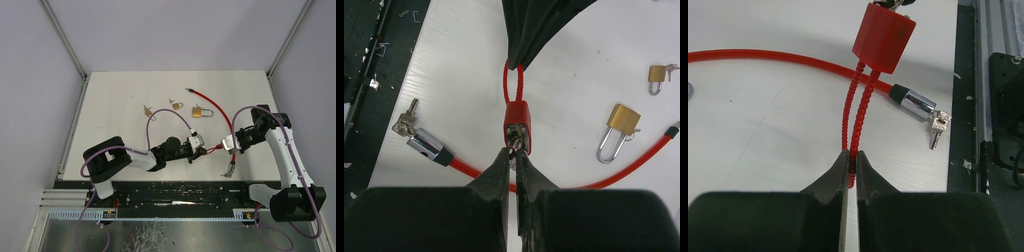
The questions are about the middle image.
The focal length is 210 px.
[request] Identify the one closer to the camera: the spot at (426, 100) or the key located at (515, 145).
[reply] key located at (515, 145)
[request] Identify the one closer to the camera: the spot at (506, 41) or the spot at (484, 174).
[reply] spot at (484, 174)
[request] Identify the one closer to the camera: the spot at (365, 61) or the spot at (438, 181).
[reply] spot at (365, 61)
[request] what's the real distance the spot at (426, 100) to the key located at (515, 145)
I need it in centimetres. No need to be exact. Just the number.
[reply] 18
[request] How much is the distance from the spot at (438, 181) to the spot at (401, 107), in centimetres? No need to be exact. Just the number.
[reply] 12
